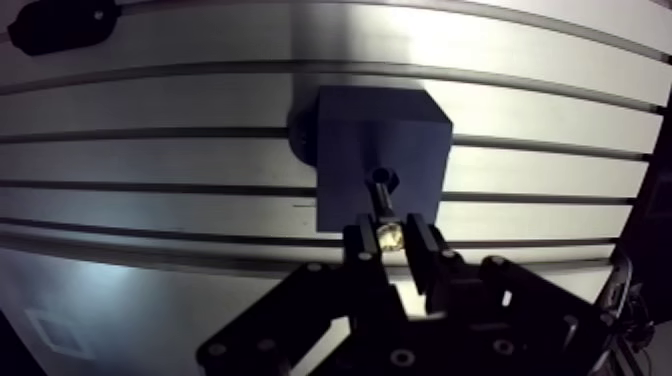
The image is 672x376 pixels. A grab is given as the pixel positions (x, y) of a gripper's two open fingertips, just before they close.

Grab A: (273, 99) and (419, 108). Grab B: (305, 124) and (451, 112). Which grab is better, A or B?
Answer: B

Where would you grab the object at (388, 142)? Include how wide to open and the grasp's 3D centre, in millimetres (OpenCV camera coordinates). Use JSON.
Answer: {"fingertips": [[306, 135], [450, 112]], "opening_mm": 90, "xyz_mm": [35, -41, 228]}

